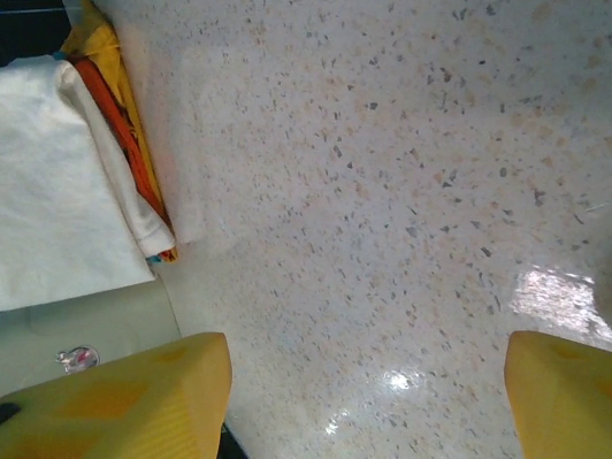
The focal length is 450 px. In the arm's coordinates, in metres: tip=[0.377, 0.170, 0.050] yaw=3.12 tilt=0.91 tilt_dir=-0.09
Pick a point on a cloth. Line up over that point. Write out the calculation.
Cloth: at (63, 243)
Spot straight below the gripper: (489, 282)
Offset right in the image ≈ -0.396 m
Offset up in the image ≈ -0.139 m (measured in the arm's xy plane; from this camera angle, the point appears above the landing spot)
Image right, in the arm's axes = (cos(yaw), sin(yaw)) = (cos(3.12), sin(3.12)) = (-1.000, 0.022)
Image up, in the arm's axes = (-sin(yaw), cos(yaw)) = (-0.022, -1.000)
Move = offset right · image right + offset up · image up = -0.396 · (-1.000, 0.022) + (-0.139) · (-0.022, -1.000) = (0.399, 0.130) m
New position = tip + move = (0.377, 0.170) + (0.399, 0.130) = (0.776, 0.300) m
Length of the move = √(0.399² + 0.130²) = 0.420 m
Lined up before the move (within 0.02 m)? 0.420 ≥ 0.02, so no
